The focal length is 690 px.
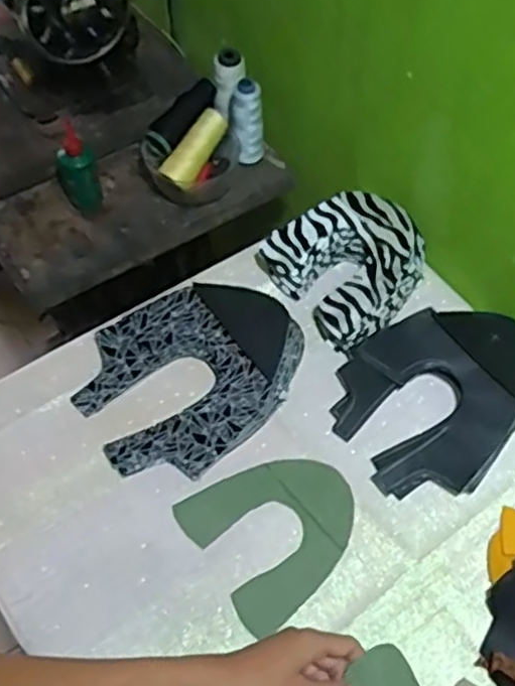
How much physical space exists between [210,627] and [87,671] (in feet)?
0.693

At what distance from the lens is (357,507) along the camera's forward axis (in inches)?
27.11

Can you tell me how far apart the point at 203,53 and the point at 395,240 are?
0.475m

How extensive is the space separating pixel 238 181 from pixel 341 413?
14.47 inches

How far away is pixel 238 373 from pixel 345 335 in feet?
0.426

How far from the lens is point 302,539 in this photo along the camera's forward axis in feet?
2.189

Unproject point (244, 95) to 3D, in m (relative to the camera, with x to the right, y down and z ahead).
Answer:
(-0.012, -0.310, 0.892)

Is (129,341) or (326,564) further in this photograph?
(129,341)

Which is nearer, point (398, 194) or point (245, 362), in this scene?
point (245, 362)

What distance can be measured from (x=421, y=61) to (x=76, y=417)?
520mm

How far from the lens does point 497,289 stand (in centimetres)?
78.1

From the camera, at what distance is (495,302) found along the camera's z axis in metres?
0.792

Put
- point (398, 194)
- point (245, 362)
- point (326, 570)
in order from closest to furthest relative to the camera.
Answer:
1. point (326, 570)
2. point (245, 362)
3. point (398, 194)

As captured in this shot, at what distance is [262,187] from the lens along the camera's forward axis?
0.960 meters

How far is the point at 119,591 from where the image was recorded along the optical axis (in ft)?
2.124

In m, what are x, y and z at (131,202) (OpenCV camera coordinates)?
(-0.160, -0.181, 0.937)

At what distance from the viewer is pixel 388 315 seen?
2.594ft

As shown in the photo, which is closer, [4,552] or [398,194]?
[4,552]

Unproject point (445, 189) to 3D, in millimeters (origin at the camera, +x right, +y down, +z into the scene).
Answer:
(213, -170, 766)

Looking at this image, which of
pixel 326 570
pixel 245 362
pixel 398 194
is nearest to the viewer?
pixel 326 570

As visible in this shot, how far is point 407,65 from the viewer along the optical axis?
740 millimetres

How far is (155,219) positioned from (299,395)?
0.330m

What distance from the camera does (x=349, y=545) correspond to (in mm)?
670
